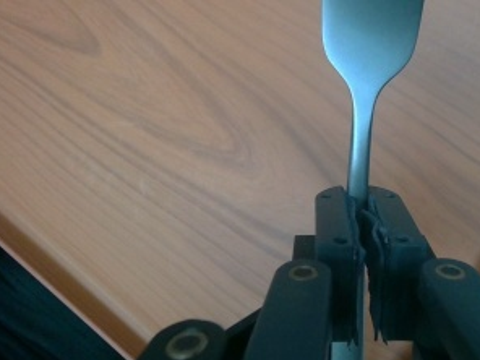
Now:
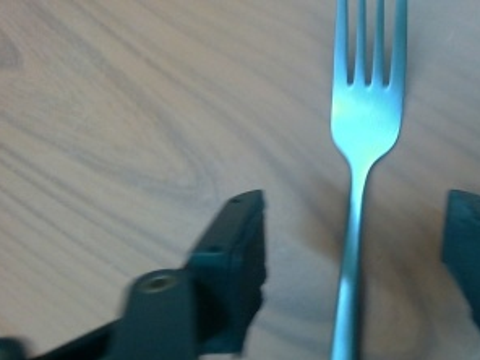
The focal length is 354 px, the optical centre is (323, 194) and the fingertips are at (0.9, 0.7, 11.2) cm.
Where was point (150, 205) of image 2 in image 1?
[197, 164]
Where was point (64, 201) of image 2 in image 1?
[129, 159]
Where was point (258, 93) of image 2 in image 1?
[285, 82]
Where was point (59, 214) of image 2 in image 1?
[124, 169]
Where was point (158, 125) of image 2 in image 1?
[206, 104]
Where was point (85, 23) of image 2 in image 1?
[152, 22]
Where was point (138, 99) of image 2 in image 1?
[192, 83]
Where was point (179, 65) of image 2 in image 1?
[225, 59]
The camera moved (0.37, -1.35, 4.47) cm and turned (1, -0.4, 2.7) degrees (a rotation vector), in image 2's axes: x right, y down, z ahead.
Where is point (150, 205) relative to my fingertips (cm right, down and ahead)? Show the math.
Match in image 1: (197, 164)
Lens distortion: small
Corrected for the turn = (197, 164) rotated by (-1, 0.4, -2.7) degrees = (199, 176)
Disparity in x = 199 - 150 = 49 px
Pixels from centre = 199 - 323 = -124 px
Depth = (focal length * move right - pixels from centre * move ahead) / disparity = (354 * 0.37 - (-124) * 4.47) / 49 = (130.98 - (-554.28)) / 49 = 685.26 / 49 = 14.0 cm
Right of the camera = (x - centre x) * depth / focal length = (150 - 323) * 14.0 / 354 = -6.8 cm
Down from the camera = (y - centre y) * depth / focal length = (205 - 194) * 14.0 / 354 = 0.4 cm
Offset = (right, down, depth) - fingertips = (-6.8, 0.4, 14.0) - (0.9, 0.7, 11.2) = (-7.7, -0.3, 2.8) cm
Between the fingers? no
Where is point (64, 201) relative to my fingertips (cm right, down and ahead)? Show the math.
Match in image 1: (129, 159)
Lens distortion: small
Corrected for the turn = (129, 159) rotated by (-1, 0.4, -2.7) degrees = (131, 174)
Disparity in x = 131 - 64 = 67 px
Pixels from centre = 131 - 323 = -192 px
Depth = (focal length * move right - pixels from centre * move ahead) / disparity = (354 * 0.37 - (-192) * 4.47) / 67 = (130.98 - (-858.24)) / 67 = 989.22 / 67 = 14.8 cm
Right of the camera: about -11.0 cm
Down from the camera: about 0.3 cm
Offset = (right, down, depth) - fingertips = (-11.0, 0.3, 14.8) - (0.9, 0.7, 11.2) = (-11.9, -0.4, 3.6) cm
Between the fingers? no
